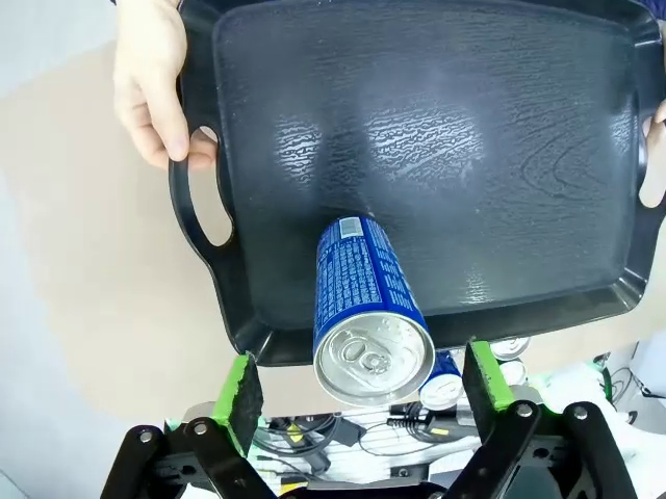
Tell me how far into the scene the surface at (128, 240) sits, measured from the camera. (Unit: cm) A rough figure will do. 47 centimeters.
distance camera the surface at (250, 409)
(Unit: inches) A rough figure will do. 5 inches.
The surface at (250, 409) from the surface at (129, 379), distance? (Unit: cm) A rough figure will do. 55 centimeters.
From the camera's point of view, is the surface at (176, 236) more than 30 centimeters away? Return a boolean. True
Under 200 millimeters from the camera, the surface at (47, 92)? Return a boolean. False
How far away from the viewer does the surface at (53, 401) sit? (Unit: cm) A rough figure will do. 166 centimeters.
